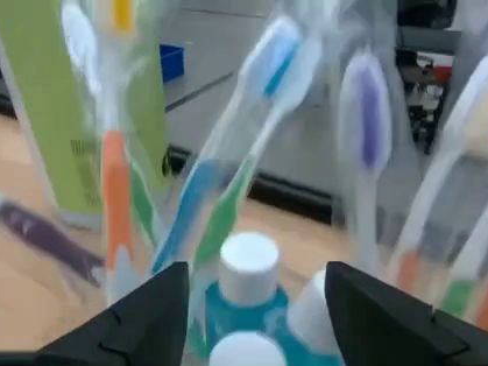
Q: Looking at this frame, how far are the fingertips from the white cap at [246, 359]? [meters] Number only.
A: 0.030
